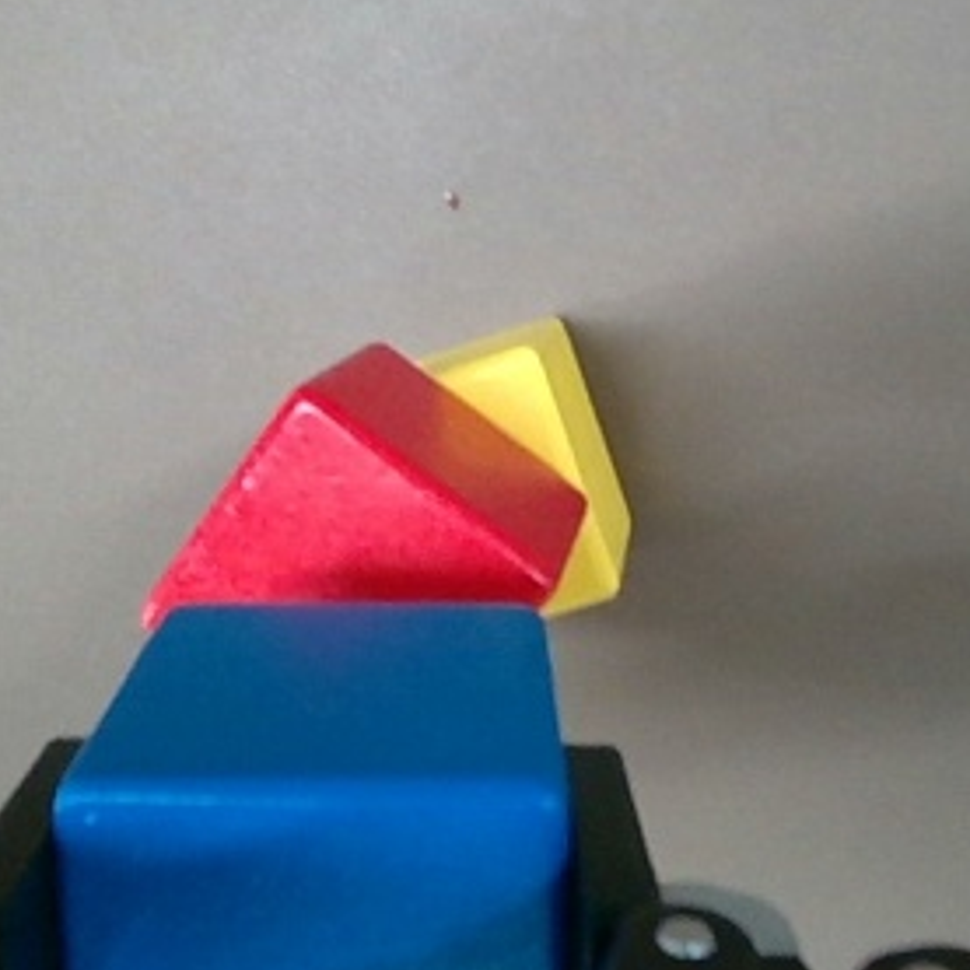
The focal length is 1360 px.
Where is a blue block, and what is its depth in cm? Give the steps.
Pixel: (316, 796)
Edges: (61, 882), (562, 882)
Span in pixels = 562 − 61 = 501 px
Actual span ≈ 4.7 cm
Depth = focal length × actual span / span in pixels = 1360 × 4.7 / 501 = 12.8 cm
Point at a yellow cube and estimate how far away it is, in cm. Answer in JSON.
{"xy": [516, 376], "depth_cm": 24.8}
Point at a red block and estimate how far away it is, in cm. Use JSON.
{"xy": [376, 495], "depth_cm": 19.8}
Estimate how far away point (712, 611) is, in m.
0.293
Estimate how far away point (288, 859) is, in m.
0.126
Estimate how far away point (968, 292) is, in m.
0.274
